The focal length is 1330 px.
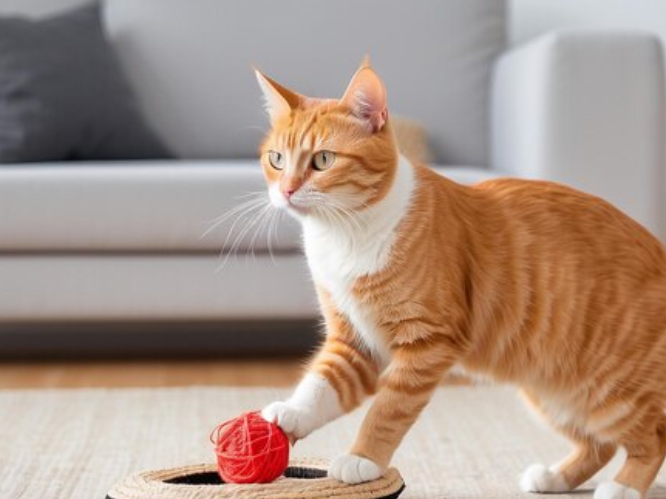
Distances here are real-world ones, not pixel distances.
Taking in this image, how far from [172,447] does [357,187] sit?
2.38 ft

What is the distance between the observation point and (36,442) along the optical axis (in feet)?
7.28

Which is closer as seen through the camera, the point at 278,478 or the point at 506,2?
the point at 278,478

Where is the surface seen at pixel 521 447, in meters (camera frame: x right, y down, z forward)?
(0.31, 0.32, 2.17)

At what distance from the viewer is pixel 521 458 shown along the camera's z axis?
82.2 inches

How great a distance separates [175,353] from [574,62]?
4.28 feet

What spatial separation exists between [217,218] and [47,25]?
891 millimetres

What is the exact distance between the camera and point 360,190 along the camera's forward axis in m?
1.66

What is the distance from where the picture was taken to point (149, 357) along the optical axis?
11.1 ft

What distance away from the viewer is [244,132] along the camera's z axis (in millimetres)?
3612

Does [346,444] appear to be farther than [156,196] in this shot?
No

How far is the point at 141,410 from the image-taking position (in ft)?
8.29

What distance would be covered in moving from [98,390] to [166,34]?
125 centimetres

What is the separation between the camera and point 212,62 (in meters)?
3.65

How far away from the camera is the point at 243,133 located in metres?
3.61

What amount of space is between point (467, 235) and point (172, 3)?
7.08ft

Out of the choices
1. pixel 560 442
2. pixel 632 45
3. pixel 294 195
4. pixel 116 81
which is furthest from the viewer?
pixel 116 81

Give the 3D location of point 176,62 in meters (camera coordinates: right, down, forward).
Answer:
(-0.43, -0.51, 3.66)

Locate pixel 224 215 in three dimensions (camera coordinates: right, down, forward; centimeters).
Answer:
(-23, -7, 285)

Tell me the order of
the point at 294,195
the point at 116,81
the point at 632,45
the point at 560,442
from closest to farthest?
1. the point at 294,195
2. the point at 560,442
3. the point at 632,45
4. the point at 116,81

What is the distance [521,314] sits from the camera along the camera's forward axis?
171cm

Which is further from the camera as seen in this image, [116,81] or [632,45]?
[116,81]

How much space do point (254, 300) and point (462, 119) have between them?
0.95 meters
